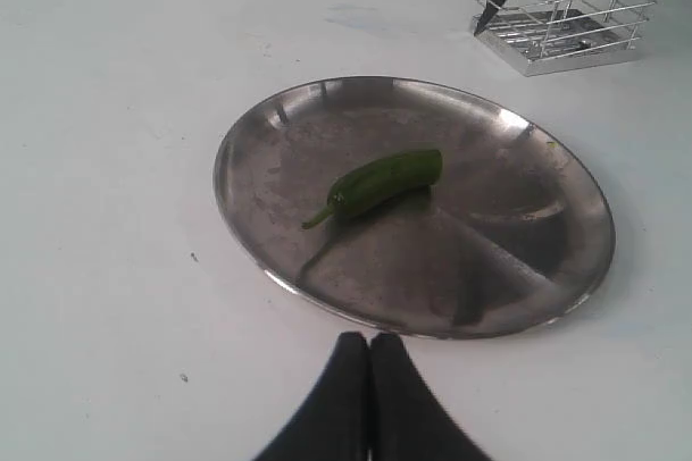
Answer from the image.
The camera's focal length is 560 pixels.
Sliding the round steel plate located at (522, 261) over to the green chilli pepper would move it in the image in this vertical direction: up.
Compared with the green chilli pepper, the round steel plate located at (522, 261) sits to the right in the photo.
